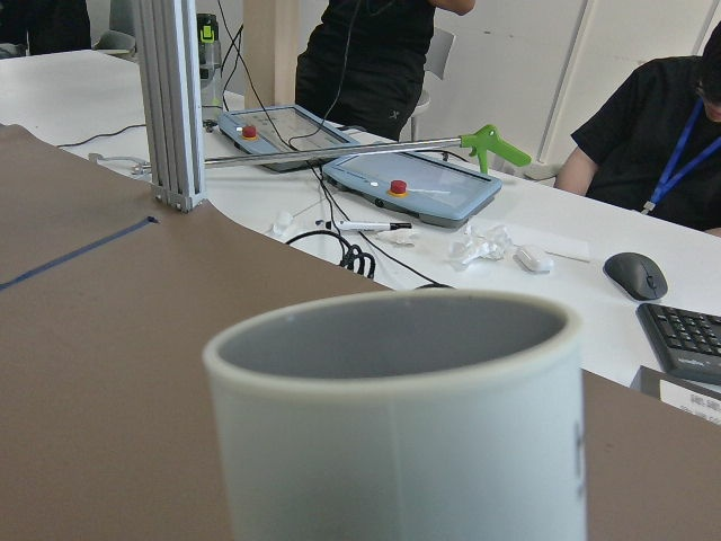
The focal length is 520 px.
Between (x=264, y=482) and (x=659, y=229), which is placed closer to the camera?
(x=264, y=482)

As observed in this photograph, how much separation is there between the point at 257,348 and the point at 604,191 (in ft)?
4.519

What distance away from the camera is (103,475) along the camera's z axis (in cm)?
34.0

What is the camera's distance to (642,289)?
0.771 meters

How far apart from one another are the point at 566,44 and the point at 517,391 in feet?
7.601

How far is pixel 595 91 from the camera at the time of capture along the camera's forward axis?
209.4cm

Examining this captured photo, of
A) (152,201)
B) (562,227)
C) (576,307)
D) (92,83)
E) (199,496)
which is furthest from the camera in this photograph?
(92,83)

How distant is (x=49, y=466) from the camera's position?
13.39 inches

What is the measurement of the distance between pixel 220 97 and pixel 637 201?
1.034 metres

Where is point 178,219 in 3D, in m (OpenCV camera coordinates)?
(-0.218, -0.059, 0.620)

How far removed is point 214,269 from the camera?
0.550m

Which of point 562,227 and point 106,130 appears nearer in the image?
point 562,227

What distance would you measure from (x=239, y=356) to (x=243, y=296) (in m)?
0.386

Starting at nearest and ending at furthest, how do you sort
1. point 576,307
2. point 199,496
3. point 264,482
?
point 264,482, point 199,496, point 576,307

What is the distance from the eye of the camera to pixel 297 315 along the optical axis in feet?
0.507

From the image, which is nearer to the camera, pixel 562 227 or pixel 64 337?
pixel 64 337

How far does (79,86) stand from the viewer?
4.467ft

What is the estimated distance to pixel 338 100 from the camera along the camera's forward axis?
1530 mm

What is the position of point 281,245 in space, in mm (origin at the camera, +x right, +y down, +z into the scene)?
(-94, -27, 602)

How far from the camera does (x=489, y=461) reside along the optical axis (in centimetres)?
10.0

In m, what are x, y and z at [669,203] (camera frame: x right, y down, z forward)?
(0.735, -0.156, 1.242)

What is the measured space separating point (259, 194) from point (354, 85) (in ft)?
2.358

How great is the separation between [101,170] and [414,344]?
68.4cm
